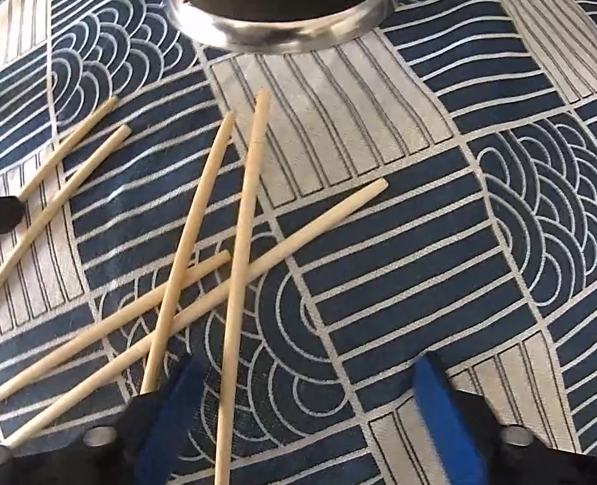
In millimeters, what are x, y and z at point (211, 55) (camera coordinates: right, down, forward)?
(-36, -78, 145)

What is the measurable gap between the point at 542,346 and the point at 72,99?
0.707ft

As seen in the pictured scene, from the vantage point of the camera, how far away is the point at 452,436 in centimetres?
7.8

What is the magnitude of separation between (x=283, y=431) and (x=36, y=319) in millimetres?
101

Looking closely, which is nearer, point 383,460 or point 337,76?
point 383,460

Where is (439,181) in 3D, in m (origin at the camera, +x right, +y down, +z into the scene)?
(0.050, -0.022, 0.131)

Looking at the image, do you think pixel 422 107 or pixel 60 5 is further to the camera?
pixel 60 5

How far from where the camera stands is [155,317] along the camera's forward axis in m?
0.12

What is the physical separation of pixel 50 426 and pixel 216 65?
156 millimetres

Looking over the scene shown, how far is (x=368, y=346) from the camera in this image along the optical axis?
0.12m

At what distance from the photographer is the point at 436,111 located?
5.39 inches

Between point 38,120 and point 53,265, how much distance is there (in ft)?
0.23

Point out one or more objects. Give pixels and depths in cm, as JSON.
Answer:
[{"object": "counter", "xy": [525, 296], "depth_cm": 12.1}]

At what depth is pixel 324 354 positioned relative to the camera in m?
0.12

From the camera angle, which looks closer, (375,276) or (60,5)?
(375,276)

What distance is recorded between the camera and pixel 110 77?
0.14 m

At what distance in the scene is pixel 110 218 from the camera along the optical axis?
0.13m

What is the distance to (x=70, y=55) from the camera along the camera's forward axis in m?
0.15
